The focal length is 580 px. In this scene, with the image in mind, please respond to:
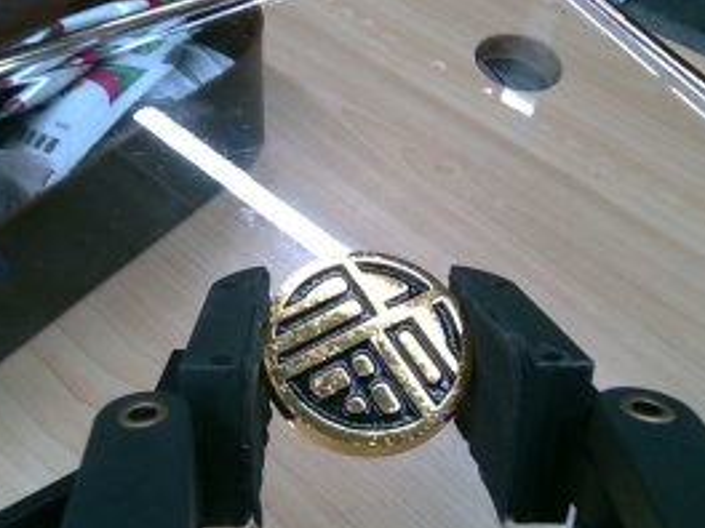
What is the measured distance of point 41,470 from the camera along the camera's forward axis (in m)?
0.194

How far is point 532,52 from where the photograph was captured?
1.148 feet

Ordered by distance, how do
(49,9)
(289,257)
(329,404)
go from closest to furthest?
(329,404) < (289,257) < (49,9)

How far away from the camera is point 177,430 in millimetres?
64

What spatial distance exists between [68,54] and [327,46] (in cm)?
14.5

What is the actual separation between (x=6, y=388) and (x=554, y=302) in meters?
0.223

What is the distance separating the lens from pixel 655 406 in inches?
2.79

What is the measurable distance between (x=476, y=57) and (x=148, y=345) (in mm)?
245

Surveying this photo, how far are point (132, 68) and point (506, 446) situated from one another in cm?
22.3

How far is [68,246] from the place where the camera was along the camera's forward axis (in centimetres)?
20.5

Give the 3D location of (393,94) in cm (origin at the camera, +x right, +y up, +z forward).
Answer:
(2.1, 9.1, 31.5)

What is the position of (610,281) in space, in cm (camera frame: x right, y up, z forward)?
(11.3, -0.8, 26.5)

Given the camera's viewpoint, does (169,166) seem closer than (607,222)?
Yes

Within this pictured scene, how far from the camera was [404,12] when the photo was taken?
35.6cm

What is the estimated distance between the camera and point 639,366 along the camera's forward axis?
9.57 inches

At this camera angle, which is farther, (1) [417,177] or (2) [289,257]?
(1) [417,177]

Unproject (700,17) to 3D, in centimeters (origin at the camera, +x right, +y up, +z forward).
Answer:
(84.2, 60.0, 147.7)

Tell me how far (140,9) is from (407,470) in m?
0.225

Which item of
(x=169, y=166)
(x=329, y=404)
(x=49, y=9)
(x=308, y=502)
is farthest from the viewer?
(x=49, y=9)

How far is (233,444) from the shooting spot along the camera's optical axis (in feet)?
0.237

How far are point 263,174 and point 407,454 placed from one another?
0.143 metres

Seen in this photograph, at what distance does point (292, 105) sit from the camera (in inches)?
11.93

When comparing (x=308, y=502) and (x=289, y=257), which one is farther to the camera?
(x=289, y=257)
